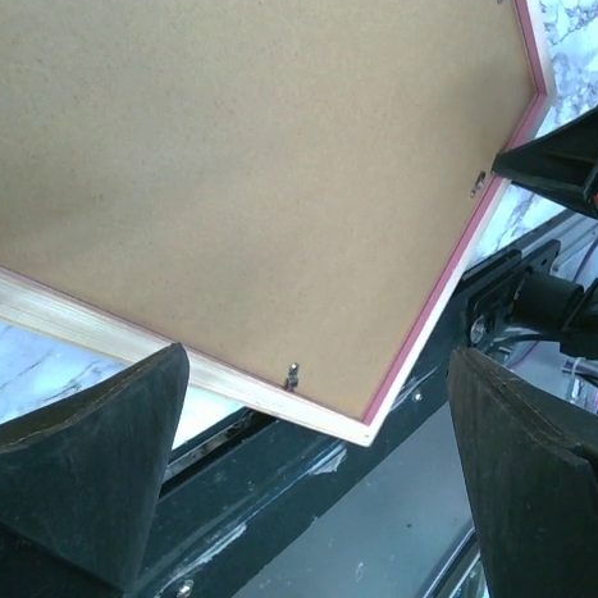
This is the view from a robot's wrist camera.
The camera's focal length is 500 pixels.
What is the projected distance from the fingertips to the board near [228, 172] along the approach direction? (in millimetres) approximately 103 mm
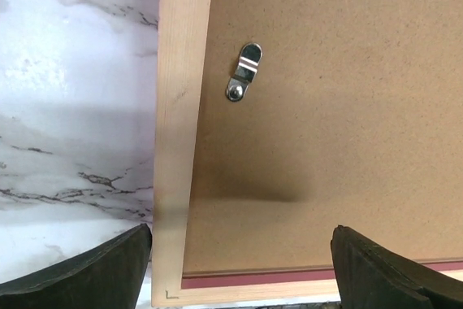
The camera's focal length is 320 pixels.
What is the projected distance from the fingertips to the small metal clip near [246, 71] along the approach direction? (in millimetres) approximately 37 mm
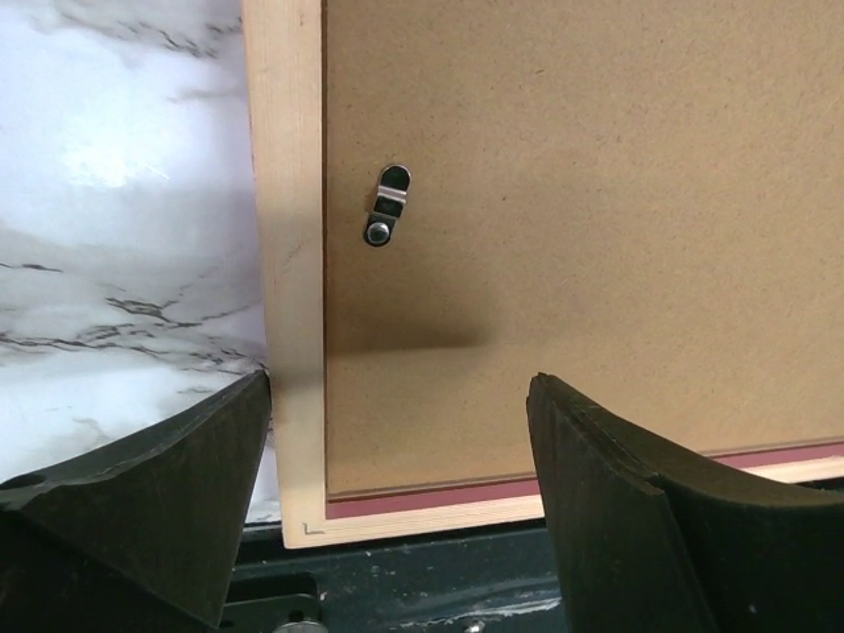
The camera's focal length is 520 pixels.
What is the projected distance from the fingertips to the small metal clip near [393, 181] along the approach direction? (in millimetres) approximately 35 mm
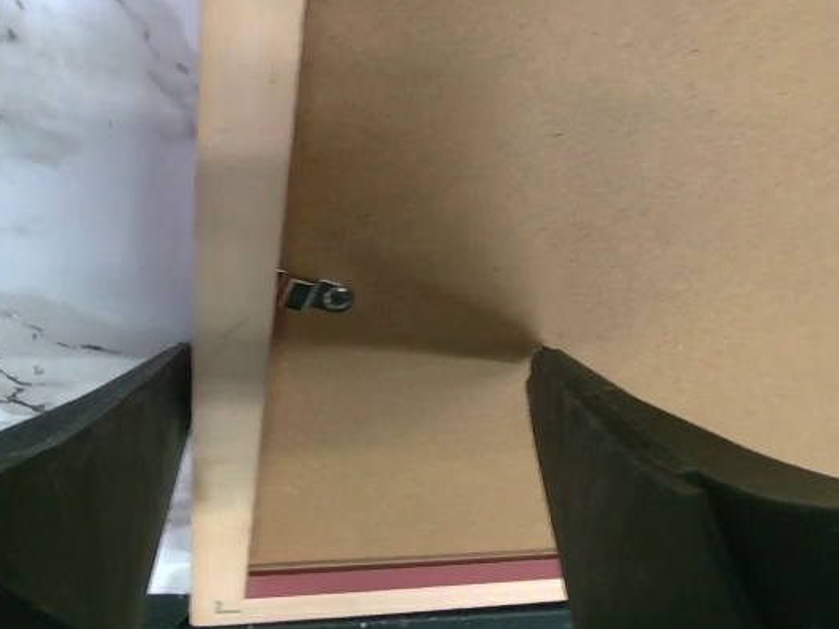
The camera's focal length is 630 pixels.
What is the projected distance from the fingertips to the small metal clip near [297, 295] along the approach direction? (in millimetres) approximately 7 mm
